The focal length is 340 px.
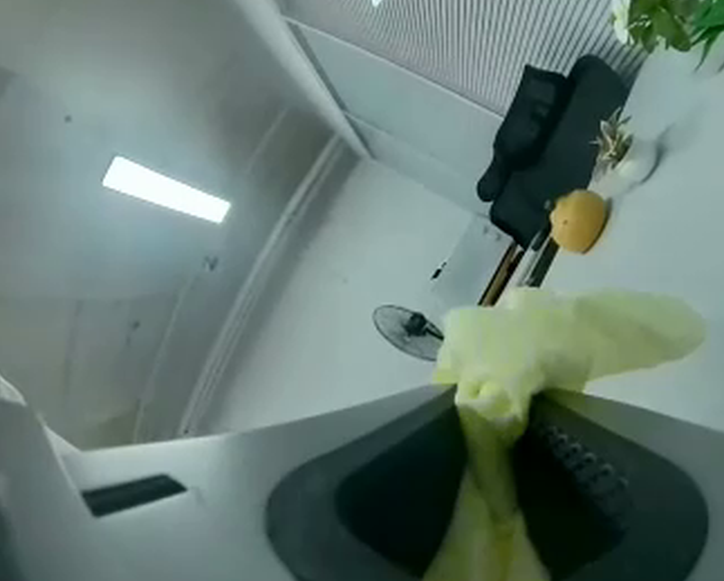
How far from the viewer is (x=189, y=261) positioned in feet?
10.701

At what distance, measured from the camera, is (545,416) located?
84 mm

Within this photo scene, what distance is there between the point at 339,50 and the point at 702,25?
192.8 cm

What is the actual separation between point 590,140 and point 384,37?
1044mm

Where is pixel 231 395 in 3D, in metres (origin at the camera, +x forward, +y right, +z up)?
(4.300, -1.583, -1.265)

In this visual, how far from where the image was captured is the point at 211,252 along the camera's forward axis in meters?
3.445

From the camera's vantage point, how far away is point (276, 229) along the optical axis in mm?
3619

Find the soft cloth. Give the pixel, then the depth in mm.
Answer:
(552, 333), 95 mm

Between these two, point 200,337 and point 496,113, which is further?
point 200,337

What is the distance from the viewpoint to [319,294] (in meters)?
3.924

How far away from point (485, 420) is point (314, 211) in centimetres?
398.5

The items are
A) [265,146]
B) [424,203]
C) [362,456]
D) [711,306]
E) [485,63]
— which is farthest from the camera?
[424,203]

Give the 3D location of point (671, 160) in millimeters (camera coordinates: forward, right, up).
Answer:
(246, 332, 134)

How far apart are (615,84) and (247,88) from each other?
2.830 m

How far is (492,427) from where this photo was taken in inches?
3.72

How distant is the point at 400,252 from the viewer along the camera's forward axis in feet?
11.903

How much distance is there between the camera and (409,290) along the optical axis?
3607 mm

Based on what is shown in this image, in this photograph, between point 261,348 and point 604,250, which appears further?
point 261,348
